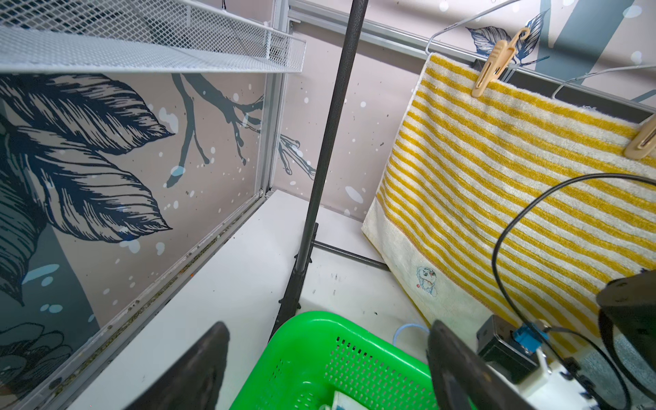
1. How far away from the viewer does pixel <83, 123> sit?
24.3 centimeters
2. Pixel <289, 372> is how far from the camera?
28.0 centimeters
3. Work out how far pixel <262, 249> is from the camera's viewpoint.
48.2 centimeters
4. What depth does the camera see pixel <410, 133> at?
38.6 centimeters
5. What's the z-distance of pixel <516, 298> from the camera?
30.5 centimeters
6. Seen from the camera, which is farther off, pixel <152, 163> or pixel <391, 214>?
pixel <391, 214>
